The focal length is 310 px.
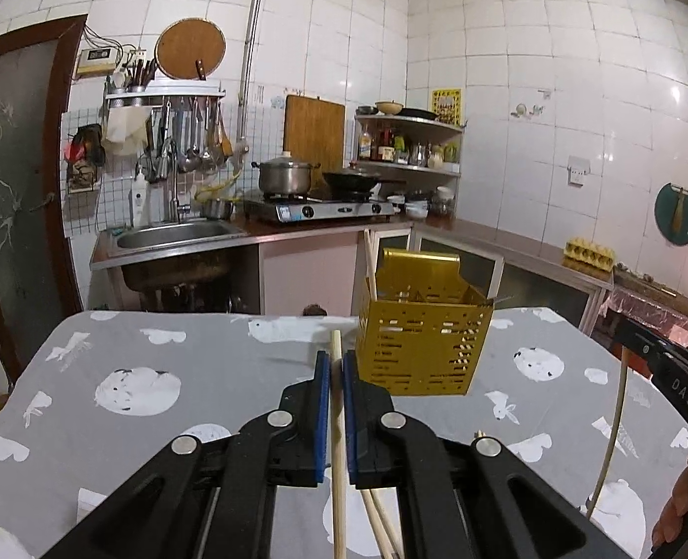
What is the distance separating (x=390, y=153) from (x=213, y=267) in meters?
1.37

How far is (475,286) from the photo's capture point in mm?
1447

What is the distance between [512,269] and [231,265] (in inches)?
48.99

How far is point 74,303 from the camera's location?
1.09 metres

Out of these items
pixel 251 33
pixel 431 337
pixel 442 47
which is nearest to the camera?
pixel 431 337

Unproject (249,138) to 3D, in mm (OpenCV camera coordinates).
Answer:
(-505, -762, 1477)

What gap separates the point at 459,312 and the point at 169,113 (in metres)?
1.45

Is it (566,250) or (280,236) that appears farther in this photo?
(566,250)

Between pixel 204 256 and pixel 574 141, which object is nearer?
pixel 204 256

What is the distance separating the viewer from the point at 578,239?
1.27m

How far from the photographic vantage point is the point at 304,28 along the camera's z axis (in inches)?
55.09

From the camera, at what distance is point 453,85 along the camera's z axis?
1796 mm

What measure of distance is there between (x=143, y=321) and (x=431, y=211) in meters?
1.93

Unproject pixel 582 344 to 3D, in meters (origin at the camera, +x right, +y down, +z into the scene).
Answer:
(0.499, 0.133, 0.486)

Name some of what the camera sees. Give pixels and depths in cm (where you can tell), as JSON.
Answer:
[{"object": "yellow perforated utensil holder", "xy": [421, 338], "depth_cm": 33.8}, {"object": "egg tray", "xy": [589, 254], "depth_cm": 117.5}, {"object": "brown door", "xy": [19, 192]}, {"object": "grey patterned table", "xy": [162, 356], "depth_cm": 37.2}, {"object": "sink", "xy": [171, 234], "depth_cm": 105.7}, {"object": "pale wooden chopstick", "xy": [337, 491]}]

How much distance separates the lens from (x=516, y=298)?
1.32 metres

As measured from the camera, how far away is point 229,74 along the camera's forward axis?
1260mm

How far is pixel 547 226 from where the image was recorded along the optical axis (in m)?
1.56
